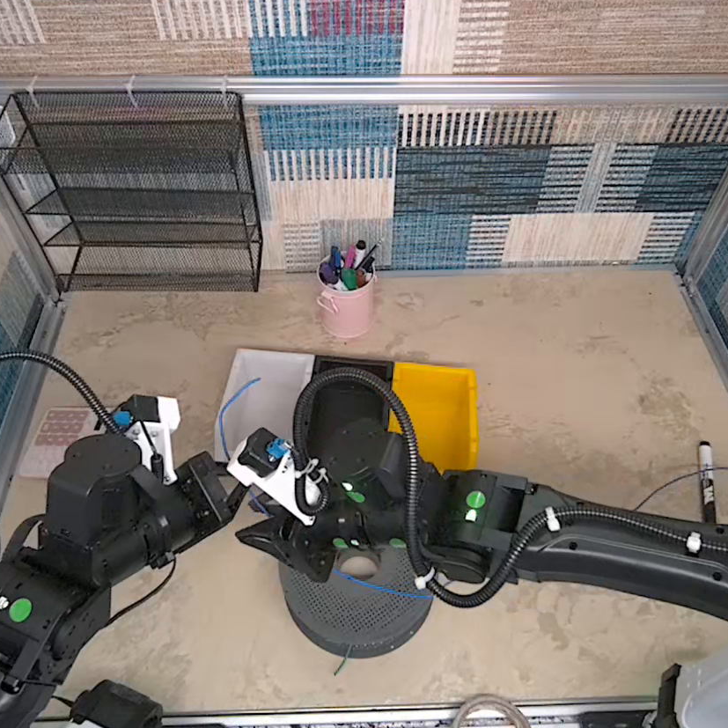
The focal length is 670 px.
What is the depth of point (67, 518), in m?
0.485
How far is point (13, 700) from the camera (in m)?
0.435
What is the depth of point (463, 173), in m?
1.125
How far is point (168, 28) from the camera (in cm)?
91.4
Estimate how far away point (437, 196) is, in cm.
116.3
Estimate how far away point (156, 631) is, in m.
0.836
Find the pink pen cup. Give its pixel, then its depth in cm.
(345, 314), 109.5 cm
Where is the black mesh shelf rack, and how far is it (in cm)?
(127, 191), 112.8 cm
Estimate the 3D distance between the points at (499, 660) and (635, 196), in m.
0.800
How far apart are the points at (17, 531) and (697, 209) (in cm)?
117.6
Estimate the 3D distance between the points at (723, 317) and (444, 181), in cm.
56.3
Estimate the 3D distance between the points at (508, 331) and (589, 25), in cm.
48.4
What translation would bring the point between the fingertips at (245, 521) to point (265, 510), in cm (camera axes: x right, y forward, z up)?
2.0, 0.6, 1.0
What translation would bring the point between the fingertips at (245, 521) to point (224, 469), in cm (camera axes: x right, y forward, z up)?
-0.6, -8.2, 6.9
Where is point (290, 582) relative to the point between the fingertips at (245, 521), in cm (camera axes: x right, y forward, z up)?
3.5, 12.5, -10.7
